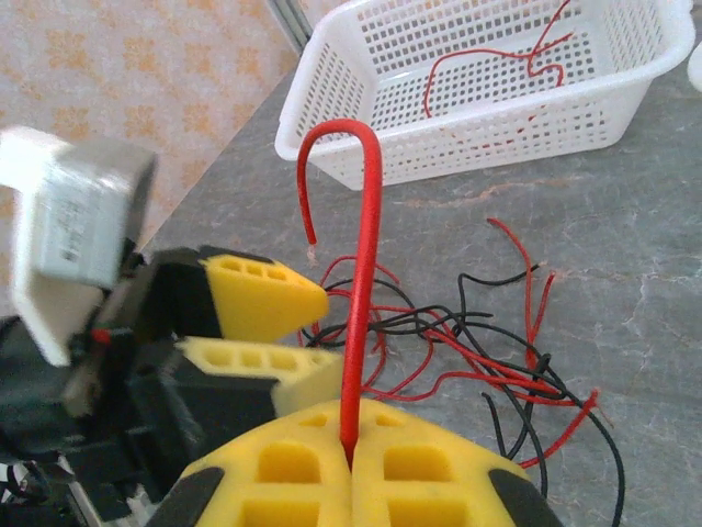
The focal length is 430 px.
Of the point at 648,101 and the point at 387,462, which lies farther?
the point at 648,101

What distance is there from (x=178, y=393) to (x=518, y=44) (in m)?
0.534

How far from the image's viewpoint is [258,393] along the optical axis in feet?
0.467

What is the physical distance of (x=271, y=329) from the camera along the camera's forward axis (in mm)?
223

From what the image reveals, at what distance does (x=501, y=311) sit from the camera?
35.1 centimetres

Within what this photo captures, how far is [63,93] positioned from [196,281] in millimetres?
544

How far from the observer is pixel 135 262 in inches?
8.03

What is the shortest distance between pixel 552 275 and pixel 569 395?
3.95 inches

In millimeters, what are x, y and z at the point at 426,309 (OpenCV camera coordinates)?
(62, 43, 377)

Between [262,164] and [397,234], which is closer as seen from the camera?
[397,234]

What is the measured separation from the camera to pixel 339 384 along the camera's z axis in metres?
0.171

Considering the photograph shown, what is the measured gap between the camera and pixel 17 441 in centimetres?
15.2

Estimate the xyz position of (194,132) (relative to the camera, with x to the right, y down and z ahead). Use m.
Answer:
(-0.273, -0.216, 0.724)

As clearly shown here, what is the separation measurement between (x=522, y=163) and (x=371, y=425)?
0.399 m

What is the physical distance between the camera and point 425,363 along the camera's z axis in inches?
13.93

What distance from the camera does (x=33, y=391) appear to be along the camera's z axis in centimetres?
14.5

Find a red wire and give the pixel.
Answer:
(482,52)

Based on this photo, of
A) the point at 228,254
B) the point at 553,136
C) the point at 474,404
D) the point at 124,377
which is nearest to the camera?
the point at 124,377
